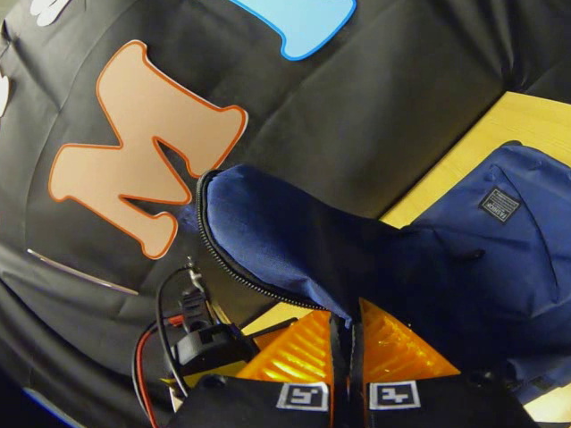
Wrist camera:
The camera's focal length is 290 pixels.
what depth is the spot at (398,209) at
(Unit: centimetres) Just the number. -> 51
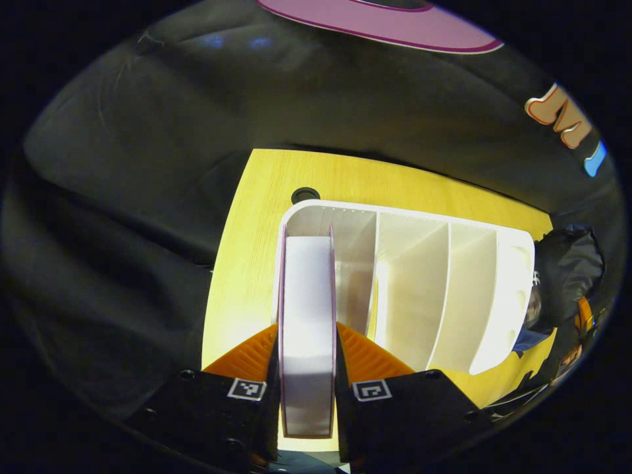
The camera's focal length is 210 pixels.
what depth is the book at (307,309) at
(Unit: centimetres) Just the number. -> 12
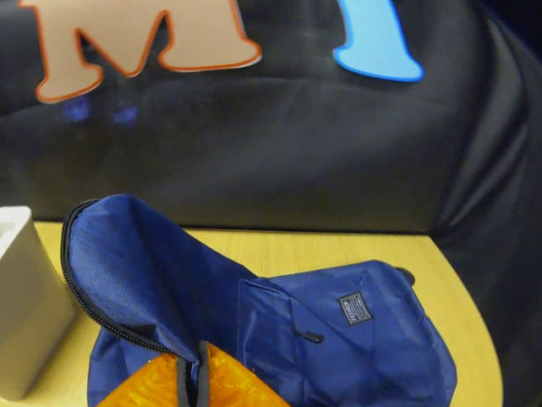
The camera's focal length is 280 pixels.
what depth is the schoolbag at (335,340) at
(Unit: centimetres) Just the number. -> 23
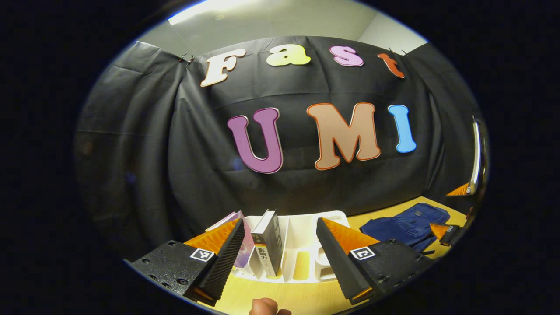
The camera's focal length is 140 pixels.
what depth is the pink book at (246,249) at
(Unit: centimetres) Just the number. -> 33
